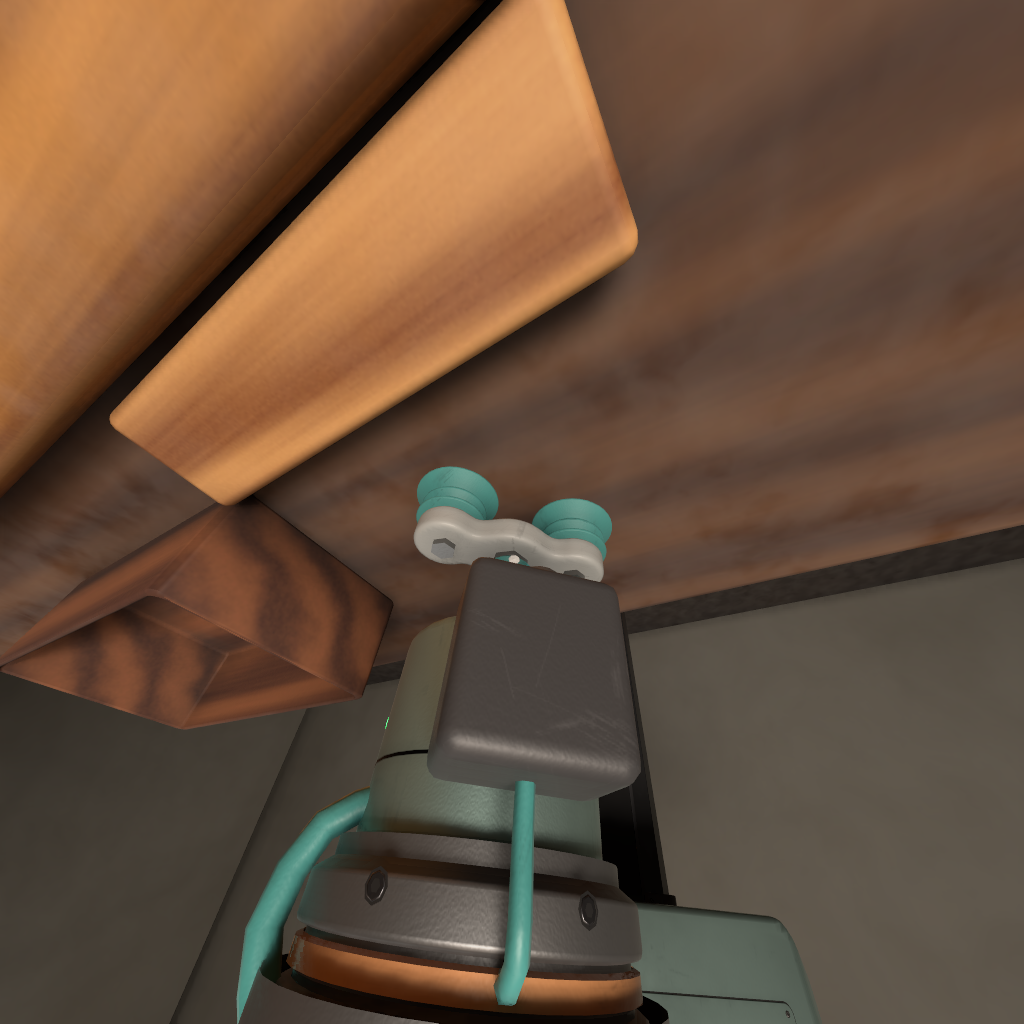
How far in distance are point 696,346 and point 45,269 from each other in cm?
21.5

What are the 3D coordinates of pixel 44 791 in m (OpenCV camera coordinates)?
(-1.880, 1.124, 1.525)

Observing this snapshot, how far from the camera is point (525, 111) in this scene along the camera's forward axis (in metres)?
0.090

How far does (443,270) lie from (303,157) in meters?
0.041

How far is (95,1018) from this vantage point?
1460mm

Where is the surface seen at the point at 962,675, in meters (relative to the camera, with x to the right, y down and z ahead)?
(1.380, 0.501, 1.161)

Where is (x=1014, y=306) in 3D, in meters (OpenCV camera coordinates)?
(0.170, -0.070, 0.128)

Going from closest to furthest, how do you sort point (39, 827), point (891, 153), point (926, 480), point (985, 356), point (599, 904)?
point (599, 904)
point (891, 153)
point (985, 356)
point (926, 480)
point (39, 827)

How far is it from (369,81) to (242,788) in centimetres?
294.8

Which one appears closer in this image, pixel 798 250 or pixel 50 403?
pixel 798 250

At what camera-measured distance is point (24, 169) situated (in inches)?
3.89

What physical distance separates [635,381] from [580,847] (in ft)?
0.489

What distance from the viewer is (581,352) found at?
15.0 cm

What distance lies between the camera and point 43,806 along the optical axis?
1511mm

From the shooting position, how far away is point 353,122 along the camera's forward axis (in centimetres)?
9.8

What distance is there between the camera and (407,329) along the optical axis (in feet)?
0.414

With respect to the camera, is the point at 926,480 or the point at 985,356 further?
the point at 926,480

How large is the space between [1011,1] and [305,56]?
0.161m

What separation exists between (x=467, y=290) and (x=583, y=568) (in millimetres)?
98

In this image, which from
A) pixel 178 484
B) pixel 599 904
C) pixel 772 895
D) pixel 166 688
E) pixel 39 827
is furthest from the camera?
pixel 39 827

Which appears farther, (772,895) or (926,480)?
(772,895)

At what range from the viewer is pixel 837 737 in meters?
1.211

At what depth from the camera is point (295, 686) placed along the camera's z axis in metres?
0.278
